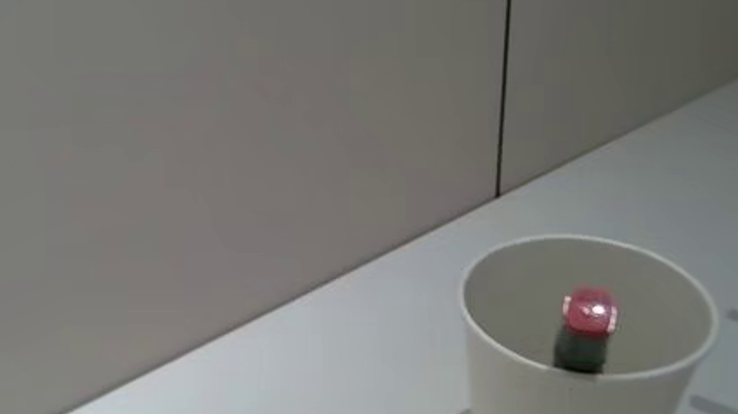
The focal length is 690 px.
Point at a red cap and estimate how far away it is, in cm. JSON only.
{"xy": [589, 307], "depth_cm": 19.3}
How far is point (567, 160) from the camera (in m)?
0.58
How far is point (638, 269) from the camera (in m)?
0.27
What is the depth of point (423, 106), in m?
0.45
